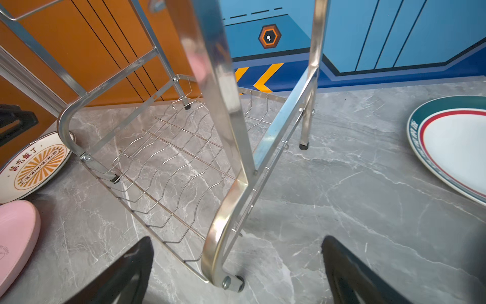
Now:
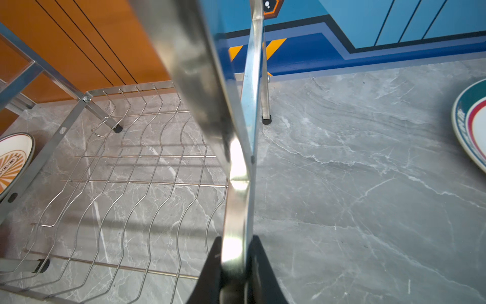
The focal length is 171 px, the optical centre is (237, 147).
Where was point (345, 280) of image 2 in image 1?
[319, 242]
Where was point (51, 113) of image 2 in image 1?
[86, 116]
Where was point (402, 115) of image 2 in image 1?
[372, 125]
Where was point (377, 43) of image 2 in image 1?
[357, 69]
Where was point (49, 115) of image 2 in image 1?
[84, 117]
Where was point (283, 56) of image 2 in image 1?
[281, 76]
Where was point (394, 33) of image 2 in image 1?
[369, 61]
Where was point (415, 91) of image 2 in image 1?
[385, 107]
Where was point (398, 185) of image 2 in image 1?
[365, 177]
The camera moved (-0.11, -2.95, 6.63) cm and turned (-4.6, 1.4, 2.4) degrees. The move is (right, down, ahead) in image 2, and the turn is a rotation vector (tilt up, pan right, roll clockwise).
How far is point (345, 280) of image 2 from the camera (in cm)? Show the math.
Match in image 1: (319, 242)
Lens distortion: small, but non-square pixels can throw off triangulation
Estimated depth ≈ 17.2 cm
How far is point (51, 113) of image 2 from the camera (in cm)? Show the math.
Match in image 1: (86, 116)
Lens distortion: small
Corrected for the turn = (86, 116) rotated by (4.6, -1.4, -2.4) degrees = (74, 107)
Shift in x = 74 - 51 = 23 px
Pixels from centre = 74 - 237 = -163 px
Depth = (focal length · move right - pixels from centre · move ahead) / shift = (171 · (-0.11) - (-163) · 6.63) / 23 = (-18.81 - (-1080.69)) / 23 = 1061.88 / 23 = 46.2 cm
